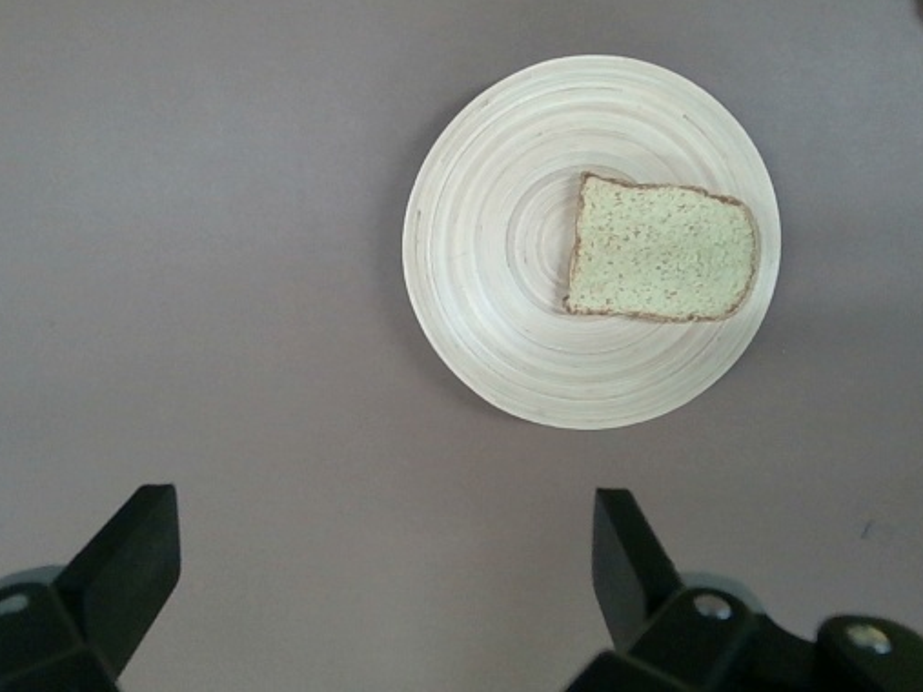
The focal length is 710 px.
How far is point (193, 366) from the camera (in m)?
0.633
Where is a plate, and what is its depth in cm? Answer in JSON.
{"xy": [494, 192], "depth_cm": 59.1}
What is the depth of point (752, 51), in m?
0.589
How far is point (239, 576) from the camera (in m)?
0.651
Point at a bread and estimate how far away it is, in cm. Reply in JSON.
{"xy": [665, 254], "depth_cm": 57.2}
